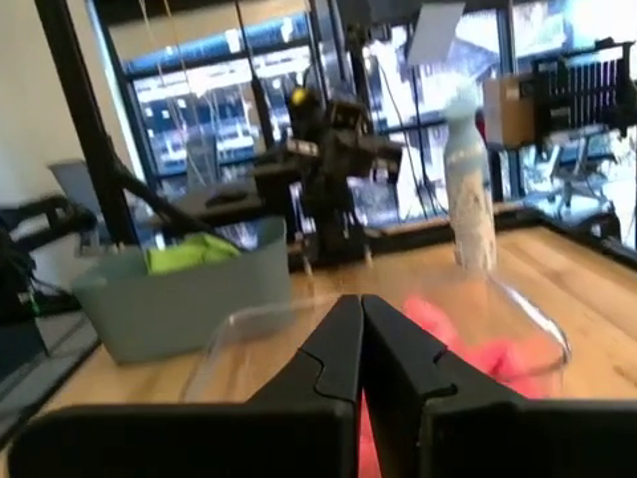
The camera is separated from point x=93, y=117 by 70.2cm.
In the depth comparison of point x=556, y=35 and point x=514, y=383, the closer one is point x=514, y=383.
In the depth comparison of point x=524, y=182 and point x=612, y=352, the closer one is point x=612, y=352.
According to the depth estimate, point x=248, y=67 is 366.9cm from the camera.
